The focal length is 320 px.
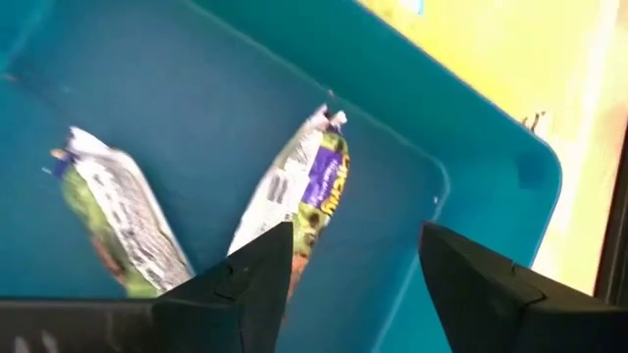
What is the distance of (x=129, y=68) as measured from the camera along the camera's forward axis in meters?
0.155

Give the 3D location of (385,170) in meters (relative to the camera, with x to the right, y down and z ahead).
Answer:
(0.042, -0.006, 0.196)

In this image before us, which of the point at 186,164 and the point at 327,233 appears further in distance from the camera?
the point at 327,233

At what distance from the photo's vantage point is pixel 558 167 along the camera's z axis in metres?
0.148

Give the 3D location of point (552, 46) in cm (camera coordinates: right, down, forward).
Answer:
(19.7, -11.1, 26.1)

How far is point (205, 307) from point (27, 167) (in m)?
0.147

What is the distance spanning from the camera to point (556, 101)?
0.856ft

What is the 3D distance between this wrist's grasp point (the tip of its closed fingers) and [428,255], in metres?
0.031

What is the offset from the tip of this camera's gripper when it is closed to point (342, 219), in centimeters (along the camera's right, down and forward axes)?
(0.5, 0.4, 7.7)

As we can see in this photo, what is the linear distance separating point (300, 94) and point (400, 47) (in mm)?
66

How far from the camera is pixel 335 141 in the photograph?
6.12 inches

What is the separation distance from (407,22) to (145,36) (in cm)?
15.9

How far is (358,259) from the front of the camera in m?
0.187

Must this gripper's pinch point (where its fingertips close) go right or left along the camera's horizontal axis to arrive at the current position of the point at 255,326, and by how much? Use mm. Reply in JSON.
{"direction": "left", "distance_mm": 23}

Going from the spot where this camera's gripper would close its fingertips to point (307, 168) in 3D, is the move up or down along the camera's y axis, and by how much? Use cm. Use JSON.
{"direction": "up", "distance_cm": 2.5}

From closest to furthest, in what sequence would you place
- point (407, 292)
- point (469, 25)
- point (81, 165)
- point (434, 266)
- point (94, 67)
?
point (434, 266) → point (81, 165) → point (94, 67) → point (407, 292) → point (469, 25)

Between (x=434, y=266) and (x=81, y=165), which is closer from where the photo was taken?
(x=434, y=266)

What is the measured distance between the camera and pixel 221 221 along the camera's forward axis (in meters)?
0.163

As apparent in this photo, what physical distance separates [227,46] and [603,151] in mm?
333

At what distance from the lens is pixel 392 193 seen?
197mm

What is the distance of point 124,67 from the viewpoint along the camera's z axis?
0.154 meters

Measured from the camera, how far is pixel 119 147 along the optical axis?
5.93 inches

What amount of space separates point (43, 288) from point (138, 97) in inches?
3.74

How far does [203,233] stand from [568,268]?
0.290 m

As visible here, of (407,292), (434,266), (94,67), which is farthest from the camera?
(407,292)

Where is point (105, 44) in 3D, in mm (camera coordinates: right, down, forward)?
(-102, -66, 152)

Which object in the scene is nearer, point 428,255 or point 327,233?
point 428,255
